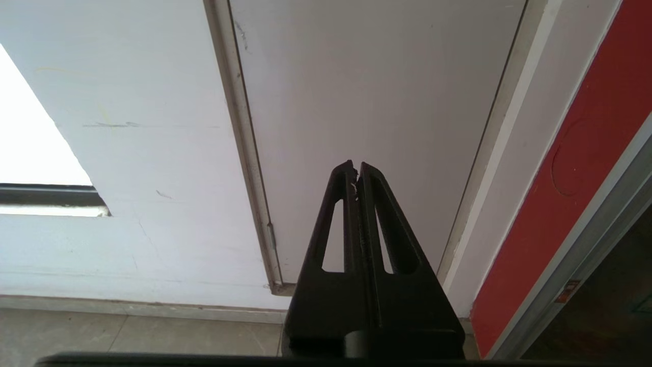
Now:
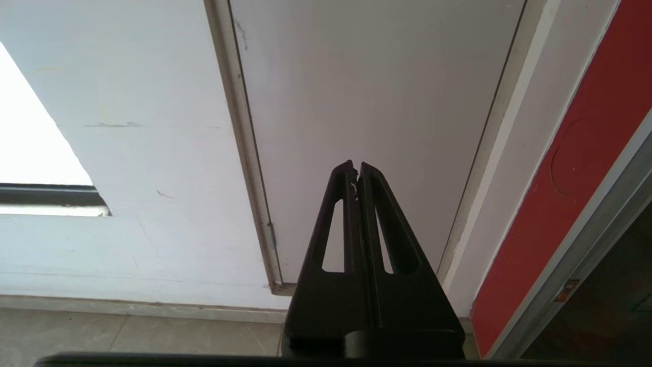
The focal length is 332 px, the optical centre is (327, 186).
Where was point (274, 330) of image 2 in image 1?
[274, 330]
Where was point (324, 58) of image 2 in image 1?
[324, 59]
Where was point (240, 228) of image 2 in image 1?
[239, 228]
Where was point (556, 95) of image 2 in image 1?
[557, 95]
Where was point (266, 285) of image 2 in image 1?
[265, 285]
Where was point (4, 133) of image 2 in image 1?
[3, 133]
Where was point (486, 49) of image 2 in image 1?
[487, 49]
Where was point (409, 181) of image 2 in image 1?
[409, 181]
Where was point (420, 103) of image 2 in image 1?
[421, 103]
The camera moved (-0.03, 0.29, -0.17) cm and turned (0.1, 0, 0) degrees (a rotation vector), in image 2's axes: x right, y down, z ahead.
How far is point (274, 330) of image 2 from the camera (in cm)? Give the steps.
Same point in image 1: (274, 330)
Lens distortion: small
With the camera's turn undone = (274, 330) rotated by (-0.1, 0, 0) degrees = (274, 331)
Disparity in y = 331 − 330 = 1 px, too small to triangulate
Estimated depth ≈ 114.1 cm
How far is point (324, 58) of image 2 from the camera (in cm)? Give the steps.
Same point in image 1: (324, 59)
Lens distortion: small
With the camera's turn undone = (324, 59) rotated by (-0.1, 0, 0) degrees = (324, 60)
Disparity in y = 60 − 58 = 2 px, too small to triangulate
Estimated depth ≈ 60.8 cm
